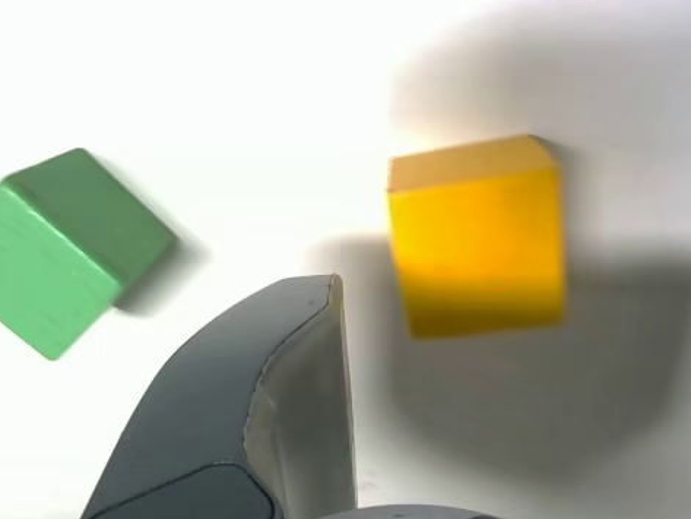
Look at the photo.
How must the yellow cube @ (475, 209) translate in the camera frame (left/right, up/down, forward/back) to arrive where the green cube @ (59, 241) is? 10.6 cm left, 0.4 cm down and 1.8 cm forward.
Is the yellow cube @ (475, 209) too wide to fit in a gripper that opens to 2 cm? Yes.
